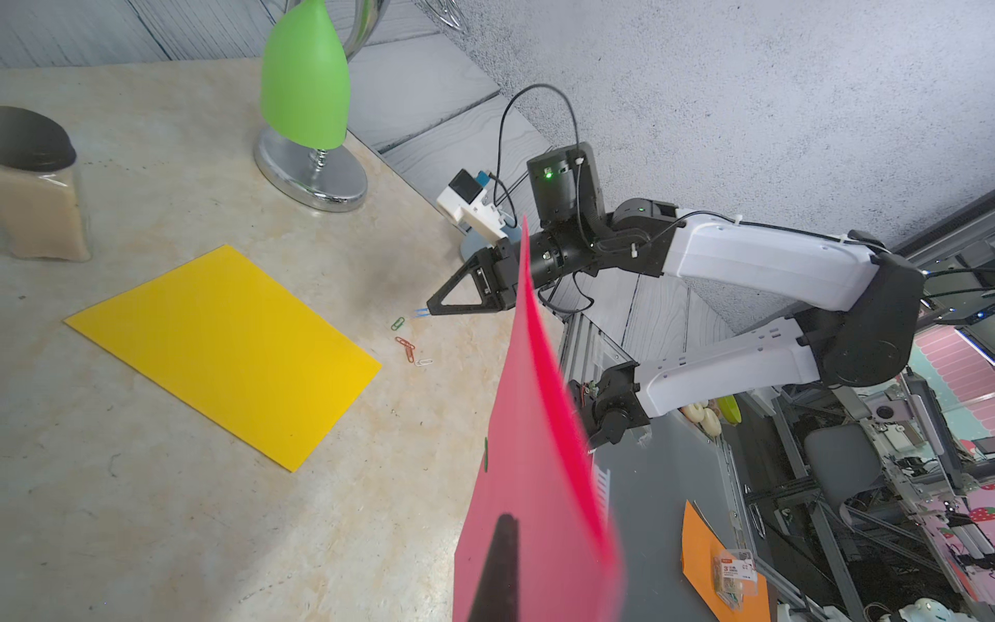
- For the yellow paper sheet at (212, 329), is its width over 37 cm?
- Nope.
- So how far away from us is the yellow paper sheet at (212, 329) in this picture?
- About 33.5 cm.
